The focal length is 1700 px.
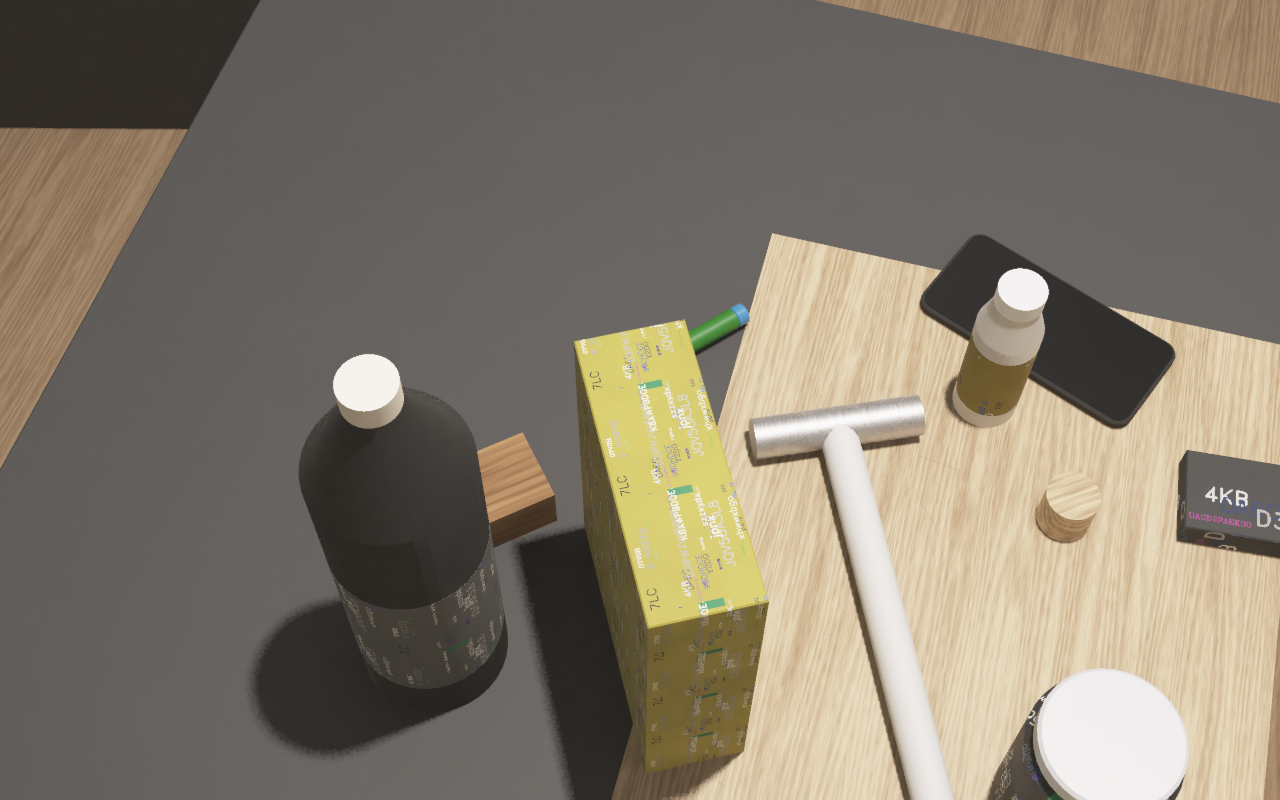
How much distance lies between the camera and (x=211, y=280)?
1.173 meters

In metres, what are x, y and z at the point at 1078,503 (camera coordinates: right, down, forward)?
(0.271, 0.064, 1.052)

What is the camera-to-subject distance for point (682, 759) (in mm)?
989

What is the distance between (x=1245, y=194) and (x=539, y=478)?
553 mm

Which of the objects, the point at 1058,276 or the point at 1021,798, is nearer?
the point at 1021,798

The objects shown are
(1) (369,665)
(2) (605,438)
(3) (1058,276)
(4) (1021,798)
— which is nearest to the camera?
(2) (605,438)

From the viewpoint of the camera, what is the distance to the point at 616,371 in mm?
877

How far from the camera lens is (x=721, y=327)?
1138 millimetres

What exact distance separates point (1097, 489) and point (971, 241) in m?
0.213

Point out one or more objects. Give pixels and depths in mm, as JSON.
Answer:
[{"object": "box", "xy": [668, 545], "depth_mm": 828}, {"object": "phone", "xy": [1076, 338], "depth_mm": 1139}]

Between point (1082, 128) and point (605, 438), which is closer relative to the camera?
point (605, 438)

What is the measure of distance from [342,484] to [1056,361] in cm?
53.4

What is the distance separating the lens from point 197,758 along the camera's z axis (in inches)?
39.47

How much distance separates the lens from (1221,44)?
7.670 ft

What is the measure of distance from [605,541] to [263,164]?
1.480 feet

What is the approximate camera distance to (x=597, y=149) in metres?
1.232

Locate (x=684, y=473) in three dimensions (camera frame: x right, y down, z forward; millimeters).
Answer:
(22, 37, 848)

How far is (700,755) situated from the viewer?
99.0 centimetres
